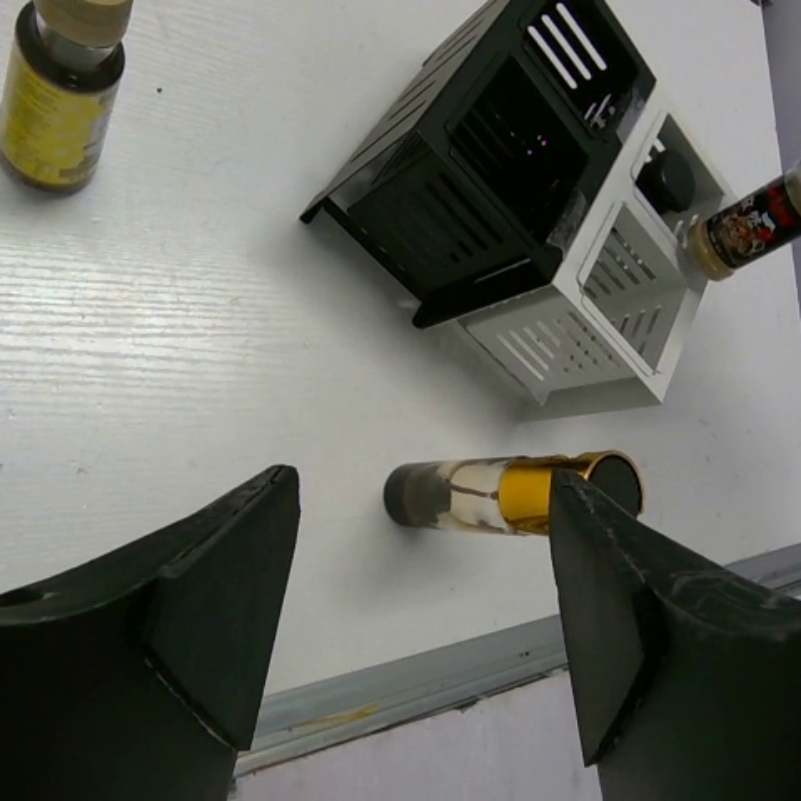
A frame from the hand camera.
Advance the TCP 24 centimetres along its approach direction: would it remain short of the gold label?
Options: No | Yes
No
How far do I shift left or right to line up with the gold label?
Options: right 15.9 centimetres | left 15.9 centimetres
left 15.9 centimetres
